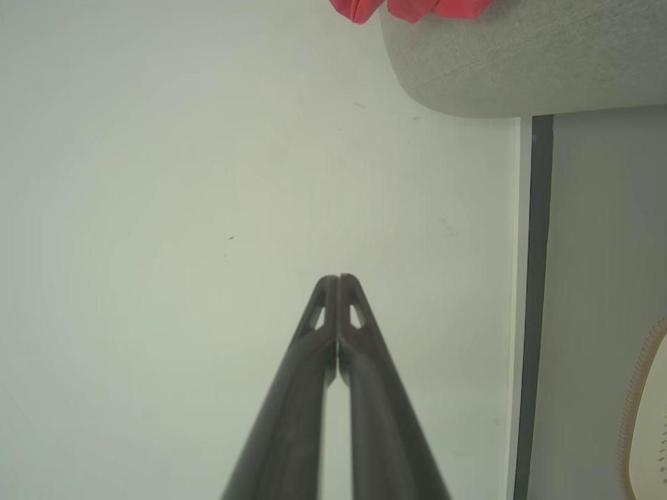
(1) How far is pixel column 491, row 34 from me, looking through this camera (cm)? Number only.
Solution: 22
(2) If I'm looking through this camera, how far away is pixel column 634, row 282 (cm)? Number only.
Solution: 47
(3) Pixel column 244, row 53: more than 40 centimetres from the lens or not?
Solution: yes
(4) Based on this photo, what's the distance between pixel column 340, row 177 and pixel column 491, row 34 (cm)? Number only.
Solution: 39
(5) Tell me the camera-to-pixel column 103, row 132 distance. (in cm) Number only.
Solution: 55
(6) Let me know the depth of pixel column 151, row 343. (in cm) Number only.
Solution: 63
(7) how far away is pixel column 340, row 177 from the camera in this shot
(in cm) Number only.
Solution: 61
